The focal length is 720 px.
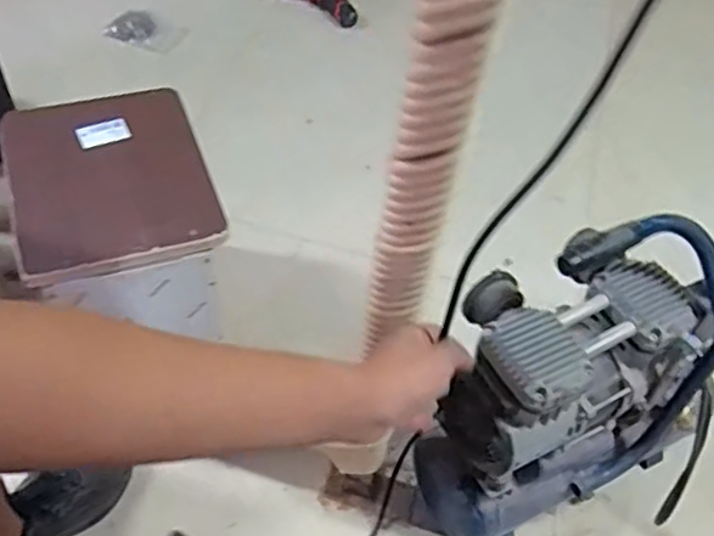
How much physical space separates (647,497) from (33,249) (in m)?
0.884

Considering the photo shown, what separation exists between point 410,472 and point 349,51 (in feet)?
3.371

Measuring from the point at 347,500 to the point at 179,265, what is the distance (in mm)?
398

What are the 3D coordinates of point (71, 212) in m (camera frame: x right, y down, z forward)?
(-0.346, -0.067, 0.870)

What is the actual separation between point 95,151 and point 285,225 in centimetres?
42.3

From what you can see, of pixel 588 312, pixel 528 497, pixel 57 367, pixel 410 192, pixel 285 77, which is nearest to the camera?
pixel 57 367

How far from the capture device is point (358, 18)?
1744 millimetres

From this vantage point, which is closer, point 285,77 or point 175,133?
point 175,133

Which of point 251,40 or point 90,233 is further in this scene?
point 251,40

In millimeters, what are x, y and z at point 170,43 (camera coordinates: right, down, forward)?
(-410, -493, 1599)

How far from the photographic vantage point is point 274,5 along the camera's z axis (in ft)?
5.806

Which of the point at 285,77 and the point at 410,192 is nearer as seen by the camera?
the point at 410,192

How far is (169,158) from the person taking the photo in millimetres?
922

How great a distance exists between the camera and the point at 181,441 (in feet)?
1.342

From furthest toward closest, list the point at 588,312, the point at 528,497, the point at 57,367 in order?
1. the point at 528,497
2. the point at 588,312
3. the point at 57,367

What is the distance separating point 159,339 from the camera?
40.5 centimetres

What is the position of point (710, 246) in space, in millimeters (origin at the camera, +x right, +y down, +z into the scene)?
(346, -21, 715)

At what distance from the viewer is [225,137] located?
144.0 centimetres

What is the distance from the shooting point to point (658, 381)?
0.792m

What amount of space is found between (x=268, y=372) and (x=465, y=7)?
0.245 meters

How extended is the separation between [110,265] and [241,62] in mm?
916

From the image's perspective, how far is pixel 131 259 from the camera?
82.2 centimetres

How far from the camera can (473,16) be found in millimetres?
430
